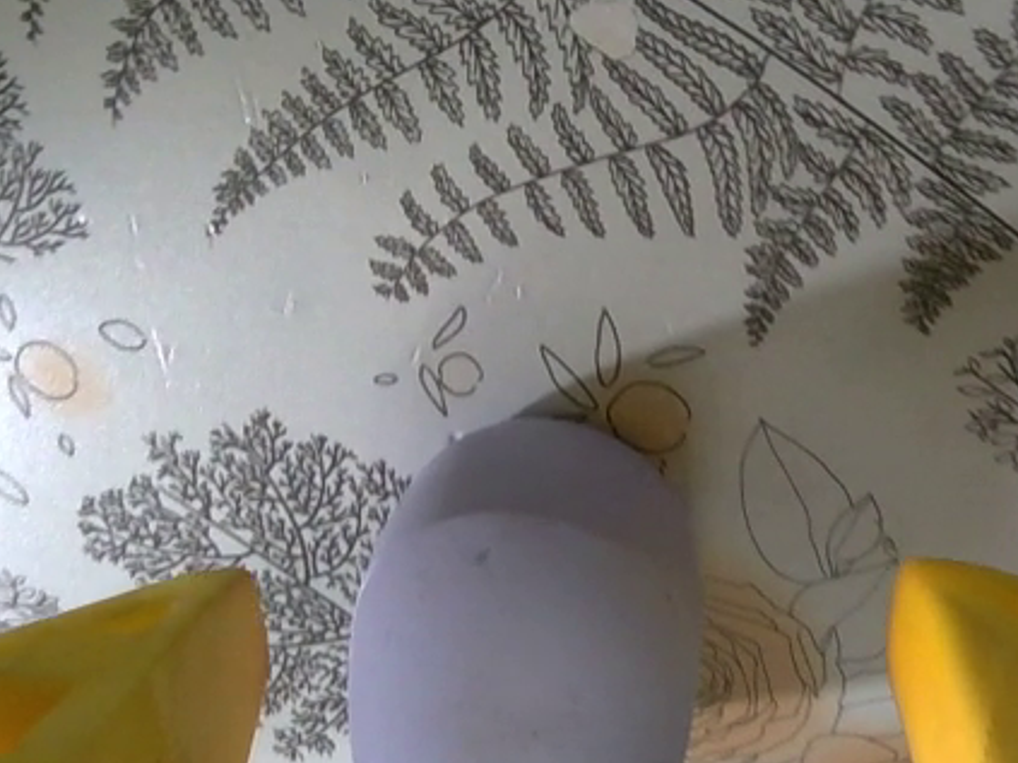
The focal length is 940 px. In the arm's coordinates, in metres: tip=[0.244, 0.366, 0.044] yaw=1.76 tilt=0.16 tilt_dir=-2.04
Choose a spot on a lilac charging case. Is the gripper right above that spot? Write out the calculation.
Lilac charging case: pixel (523, 641)
Going straight down, the gripper lands at: (585, 559)
Error right in the image ≈ -0.007 m
Error up in the image ≈ -0.009 m
Image right, in the arm's axes = (cos(yaw), sin(yaw)) = (cos(1.76), sin(1.76)) = (-0.188, 0.982)
Image up, in the arm's axes = (-sin(yaw), cos(yaw)) = (-0.982, -0.188)
Move = error right × image right + error up × image up = -0.007 × (-0.188, 0.982) + (-0.009) × (-0.982, -0.188) = (0.010, -0.005) m
New position = tip + move = (0.244, 0.366) + (0.010, -0.005) = (0.254, 0.361) m
Distance to move = √(0.010² + (-0.005)²) = 0.011 m
Lined up (within 0.02 m)? 0.011 < 0.02, so yes
